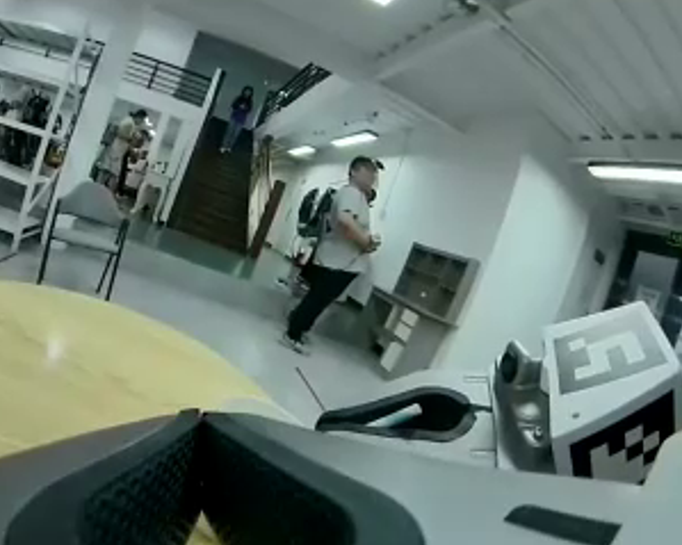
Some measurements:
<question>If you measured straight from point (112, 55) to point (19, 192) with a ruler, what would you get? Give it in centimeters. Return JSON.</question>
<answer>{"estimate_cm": 209.6}</answer>
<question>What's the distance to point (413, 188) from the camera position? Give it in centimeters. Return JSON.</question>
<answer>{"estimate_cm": 458.2}</answer>
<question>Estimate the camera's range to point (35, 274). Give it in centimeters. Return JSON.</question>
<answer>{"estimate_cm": 175.0}</answer>
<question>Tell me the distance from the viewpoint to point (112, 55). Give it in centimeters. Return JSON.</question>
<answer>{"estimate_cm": 225.7}</answer>
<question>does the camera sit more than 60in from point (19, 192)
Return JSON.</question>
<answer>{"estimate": true}</answer>
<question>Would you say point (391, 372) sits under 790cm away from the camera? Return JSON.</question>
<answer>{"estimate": true}</answer>
